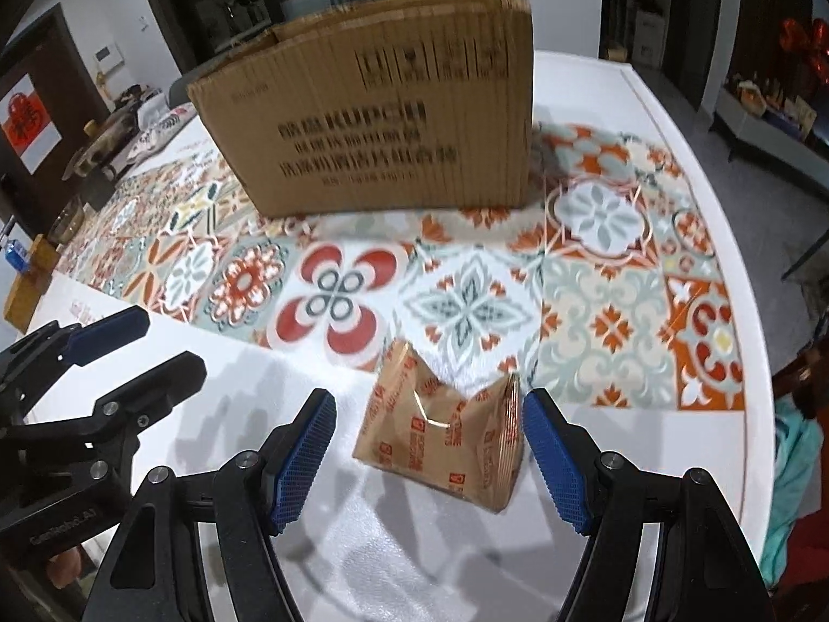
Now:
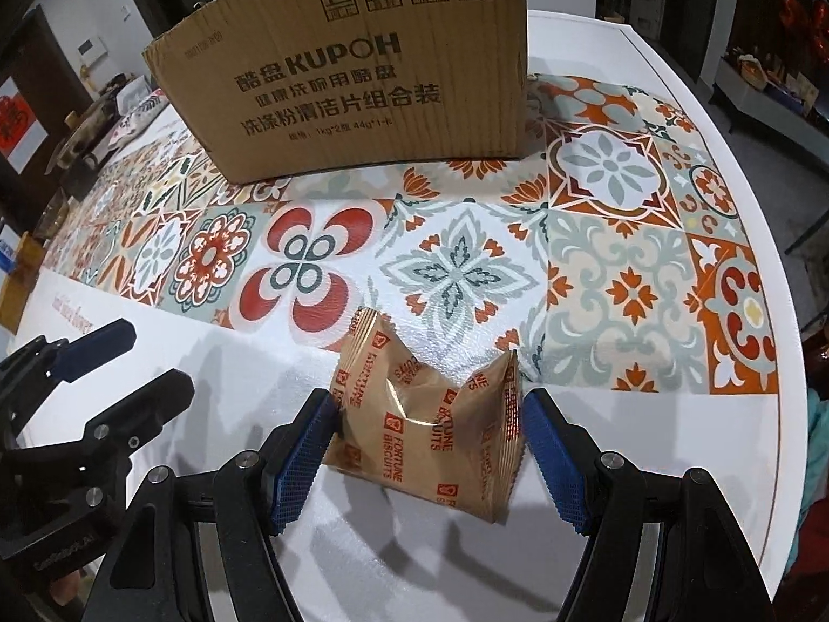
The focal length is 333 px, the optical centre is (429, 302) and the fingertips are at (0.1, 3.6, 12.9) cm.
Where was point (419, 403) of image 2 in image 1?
[437, 410]
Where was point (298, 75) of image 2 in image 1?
[335, 130]
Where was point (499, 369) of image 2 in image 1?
[500, 387]
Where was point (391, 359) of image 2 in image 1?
[417, 377]
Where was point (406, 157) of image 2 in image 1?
[424, 204]
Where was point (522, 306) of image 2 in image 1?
[520, 337]
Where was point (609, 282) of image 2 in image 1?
[592, 318]
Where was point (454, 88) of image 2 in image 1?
[469, 151]
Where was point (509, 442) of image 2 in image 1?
[508, 445]
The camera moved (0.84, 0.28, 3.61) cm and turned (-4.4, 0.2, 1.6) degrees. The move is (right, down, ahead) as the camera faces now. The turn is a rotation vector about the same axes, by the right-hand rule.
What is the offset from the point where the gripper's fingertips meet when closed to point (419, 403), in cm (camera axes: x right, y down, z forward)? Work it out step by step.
Match in image 1: (437, 410)
Lens distortion: small
Corrected for the turn = (437, 410) rotated by (4.4, -0.2, -1.6) degrees = (438, 382)
Parallax in y = 382 - 403 = -21 px
Pixels from centre = 382 - 302 = 80 px
Depth = (focal length * move down - pixels from centre * move ahead) / parallax = (333 * 0.28 - 80 * 3.61) / (-21) = (93.24 - 288.8) / (-21) = -195.56 / (-21) = 9.3 cm
Right of the camera = (x - centre x) * depth / focal length = (419 - 429) * 9.3 / 333 = -0.3 cm
Down from the camera = (y - centre y) * depth / focal length = (403 - 302) * 9.3 / 333 = 2.8 cm
Offset = (right, down, depth) - fingertips = (-0.3, 2.8, 9.3) - (0.1, 3.6, 12.9) = (-0.4, -0.8, -3.6) cm
Between the fingers? maybe
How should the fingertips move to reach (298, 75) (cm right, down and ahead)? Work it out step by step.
Match in image 1: (335, 130)
Lens distortion: too large to triangulate
Depth by eye ~ 14.2 cm
Right of the camera ~ -7.2 cm
Down from the camera ~ -12.5 cm
Offset = (right, down, depth) - fingertips = (-7.2, -12.5, 14.2) - (0.1, 3.6, 12.9) = (-7.3, -16.1, 1.3) cm
Between the fingers? no
